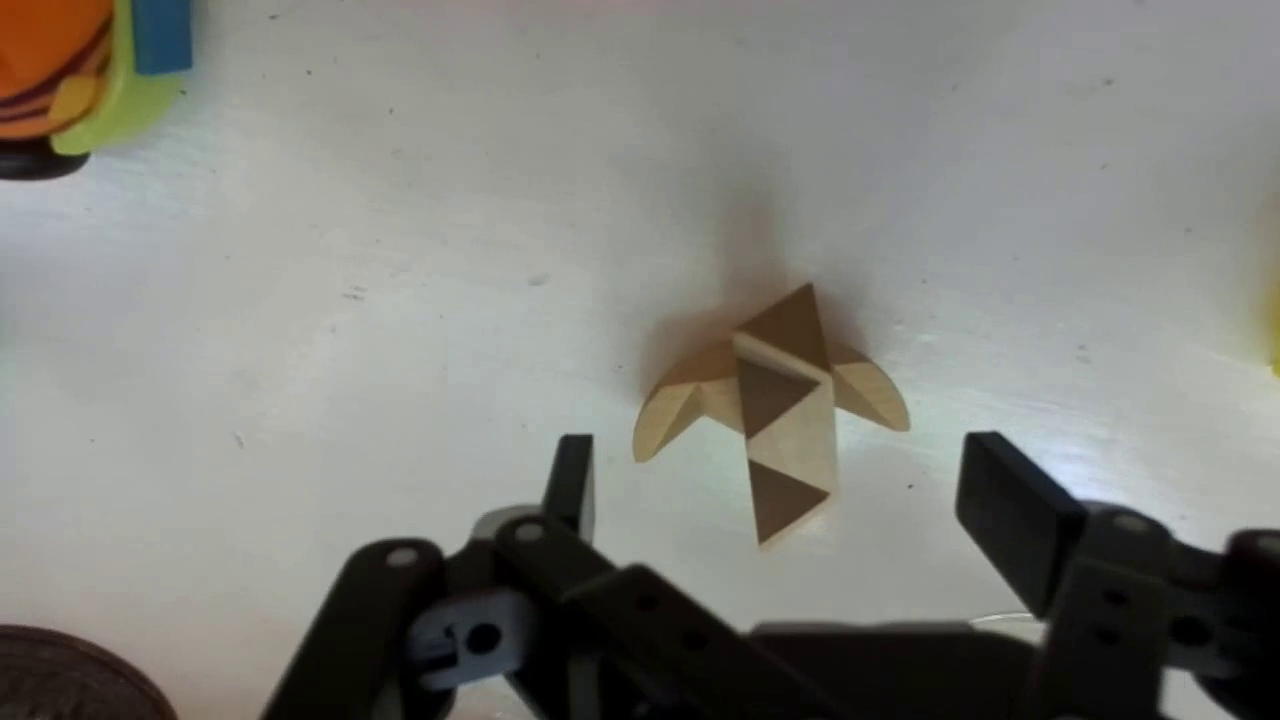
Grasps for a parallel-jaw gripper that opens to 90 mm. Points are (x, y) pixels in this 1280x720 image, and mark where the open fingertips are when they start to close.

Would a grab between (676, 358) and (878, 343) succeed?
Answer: Yes

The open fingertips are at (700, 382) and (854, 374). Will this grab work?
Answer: Yes

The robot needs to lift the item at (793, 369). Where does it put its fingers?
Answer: [[688, 400], [863, 395]]

